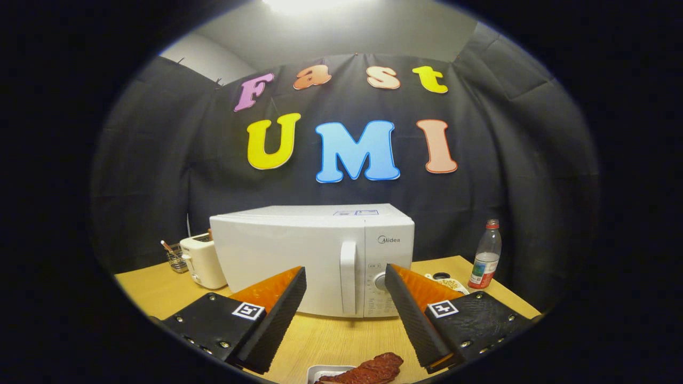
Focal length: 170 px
camera depth of the square marker tag at pixel (x=249, y=310) (cm) ... 6.1
camera-to-pixel (x=342, y=310) distance (cm) ... 23.3
the bottle at pixel (x=485, y=256) camera distance (cm) ... 25.0
pixel (x=207, y=255) / the bottle at pixel (x=485, y=256) distance (cm) ... 63.5
